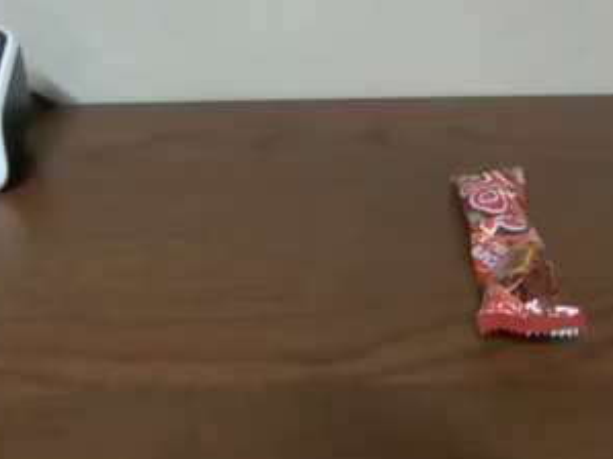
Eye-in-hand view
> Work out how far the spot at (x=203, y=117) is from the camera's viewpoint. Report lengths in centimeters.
57.3 cm, roughly.
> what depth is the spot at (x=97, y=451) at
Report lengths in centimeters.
Looks like 28.9 cm.
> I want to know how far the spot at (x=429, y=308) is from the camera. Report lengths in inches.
It's about 14.5 in away.
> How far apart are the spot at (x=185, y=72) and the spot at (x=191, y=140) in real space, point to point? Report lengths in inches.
The distance is about 3.3 in.
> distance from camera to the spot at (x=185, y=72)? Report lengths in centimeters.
Estimated at 58.6 cm.
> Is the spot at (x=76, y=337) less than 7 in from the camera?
No.
